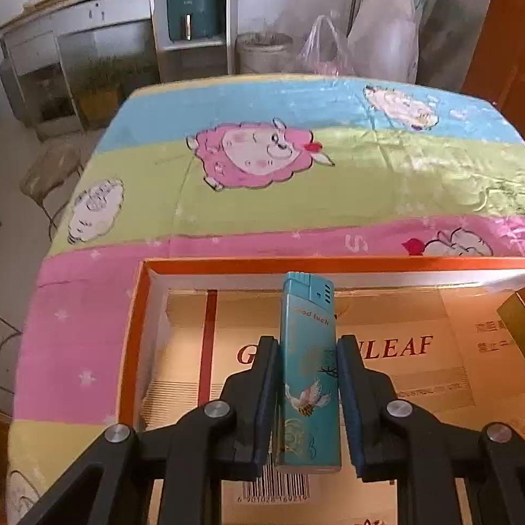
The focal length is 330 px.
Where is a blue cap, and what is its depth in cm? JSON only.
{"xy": [313, 288], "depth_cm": 13.7}
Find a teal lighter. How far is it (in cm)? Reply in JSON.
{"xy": [307, 410], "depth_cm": 10.3}
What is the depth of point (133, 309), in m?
0.15
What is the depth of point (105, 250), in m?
0.21
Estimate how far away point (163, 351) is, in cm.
17.1
